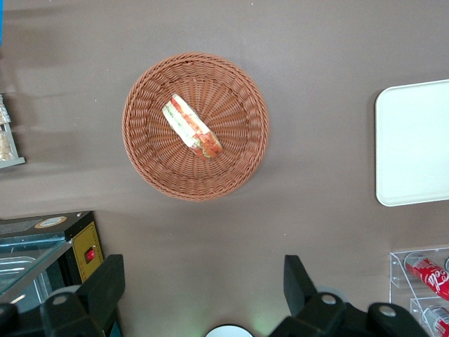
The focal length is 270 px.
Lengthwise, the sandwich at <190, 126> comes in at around 144 mm.
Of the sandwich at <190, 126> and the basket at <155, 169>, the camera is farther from the basket.
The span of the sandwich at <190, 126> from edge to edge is 49 mm.
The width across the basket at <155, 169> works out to 293 mm.
